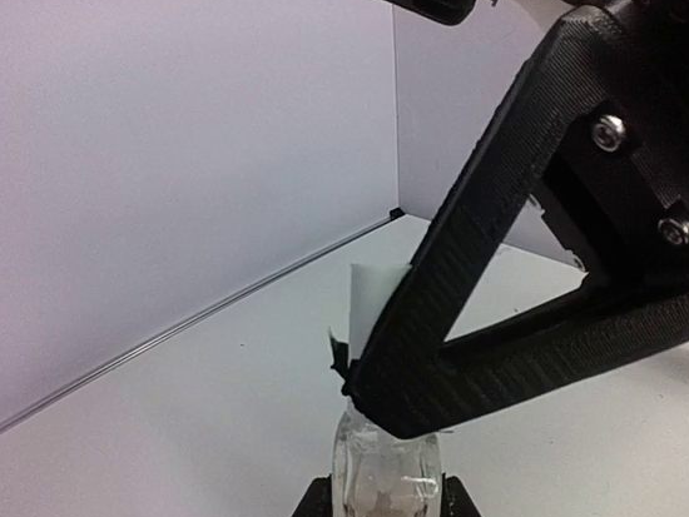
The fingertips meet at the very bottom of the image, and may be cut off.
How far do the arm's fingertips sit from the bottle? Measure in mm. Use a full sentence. The distance separating the bottle from the fingertips is 20 mm.
